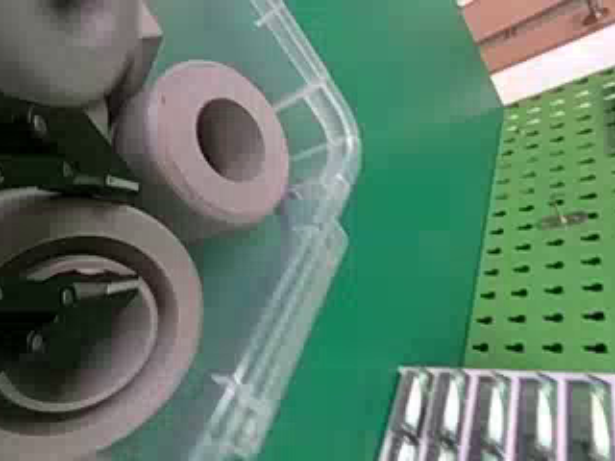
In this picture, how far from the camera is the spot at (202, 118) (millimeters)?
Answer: Roughly 255 millimeters from the viewpoint.
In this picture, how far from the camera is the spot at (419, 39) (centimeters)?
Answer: Approximately 76 centimeters.
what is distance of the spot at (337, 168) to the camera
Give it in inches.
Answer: Estimated at 10 inches.
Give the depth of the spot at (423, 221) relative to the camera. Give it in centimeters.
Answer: 63 centimeters or so.
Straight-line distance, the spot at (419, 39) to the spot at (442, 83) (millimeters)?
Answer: Somewhere around 94 millimeters.
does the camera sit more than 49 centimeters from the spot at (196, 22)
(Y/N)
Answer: N
